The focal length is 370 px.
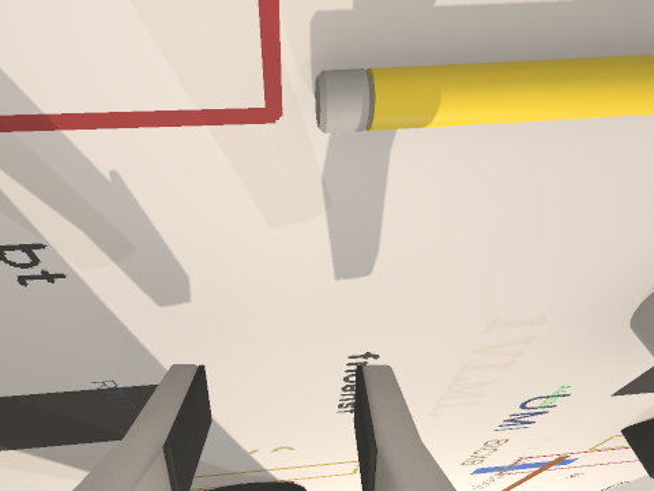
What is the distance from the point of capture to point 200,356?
0.133 meters

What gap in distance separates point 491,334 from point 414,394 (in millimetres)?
56

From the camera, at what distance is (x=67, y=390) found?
0.139m

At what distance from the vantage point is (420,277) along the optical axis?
0.380 feet

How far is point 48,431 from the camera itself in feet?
0.537

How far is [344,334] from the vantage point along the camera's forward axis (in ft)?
0.441

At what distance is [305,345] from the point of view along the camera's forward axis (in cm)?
13.7

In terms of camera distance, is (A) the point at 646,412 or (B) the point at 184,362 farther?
(A) the point at 646,412

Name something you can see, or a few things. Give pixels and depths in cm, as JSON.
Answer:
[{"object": "pen", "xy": [522, 90], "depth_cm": 6.5}]

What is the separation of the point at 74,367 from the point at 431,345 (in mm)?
134

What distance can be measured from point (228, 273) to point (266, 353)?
0.048m

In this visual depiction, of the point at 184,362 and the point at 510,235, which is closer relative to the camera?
the point at 510,235

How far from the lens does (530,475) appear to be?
1.162 feet

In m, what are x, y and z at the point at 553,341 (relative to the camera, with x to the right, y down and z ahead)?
(0.093, 0.039, 0.159)

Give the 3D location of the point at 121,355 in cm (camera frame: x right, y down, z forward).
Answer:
(-7.3, 3.9, 12.6)

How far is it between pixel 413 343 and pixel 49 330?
126 mm

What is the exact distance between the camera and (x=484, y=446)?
265mm
